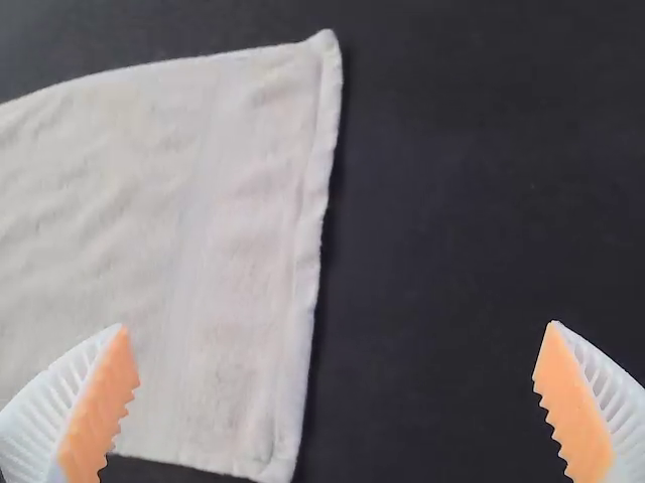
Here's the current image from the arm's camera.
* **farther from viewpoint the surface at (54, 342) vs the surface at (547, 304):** surface at (54, 342)
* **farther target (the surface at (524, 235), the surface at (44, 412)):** surface at (524, 235)
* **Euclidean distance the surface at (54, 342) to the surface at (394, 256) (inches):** 8
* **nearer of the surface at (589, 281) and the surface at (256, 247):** surface at (589, 281)
